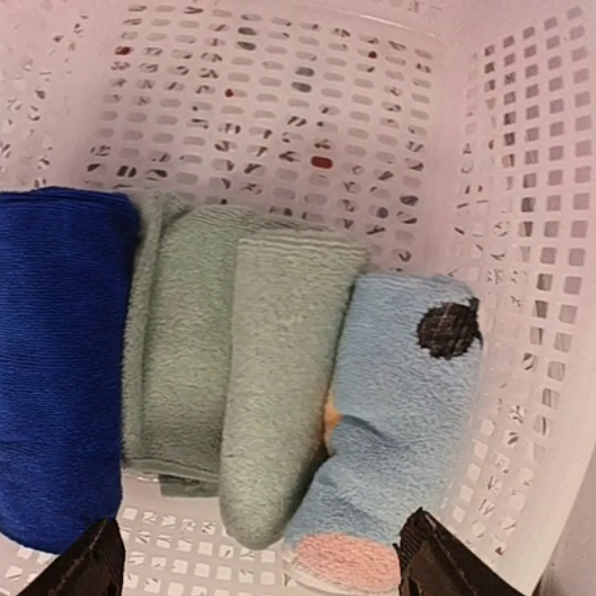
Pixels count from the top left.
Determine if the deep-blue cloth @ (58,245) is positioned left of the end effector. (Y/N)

Y.

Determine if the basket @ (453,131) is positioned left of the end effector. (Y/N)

N.

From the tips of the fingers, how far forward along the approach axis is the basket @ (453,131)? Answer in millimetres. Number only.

169

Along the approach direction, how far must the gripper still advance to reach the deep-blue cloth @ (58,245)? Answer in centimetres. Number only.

8.4

